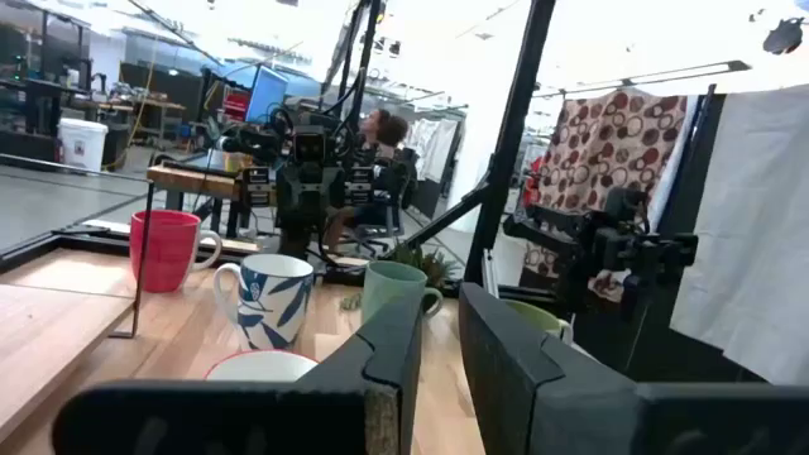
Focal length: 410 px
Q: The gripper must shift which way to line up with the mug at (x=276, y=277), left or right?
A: left
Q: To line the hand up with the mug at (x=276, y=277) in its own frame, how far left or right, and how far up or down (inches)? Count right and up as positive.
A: -6.1, -5.6
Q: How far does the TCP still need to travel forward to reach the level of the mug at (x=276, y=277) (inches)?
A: 11.9
